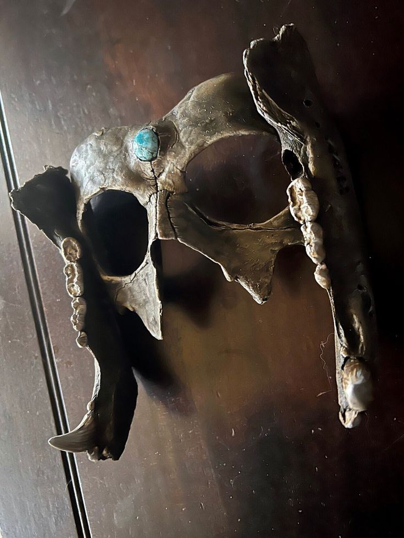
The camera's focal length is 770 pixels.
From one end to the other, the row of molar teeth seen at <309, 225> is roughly 54 mm.
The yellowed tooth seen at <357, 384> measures 13 mm across.
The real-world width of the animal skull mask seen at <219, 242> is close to 191 mm.
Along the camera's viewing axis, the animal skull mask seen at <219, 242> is 404 mm out.
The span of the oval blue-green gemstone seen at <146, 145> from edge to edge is 13 mm.
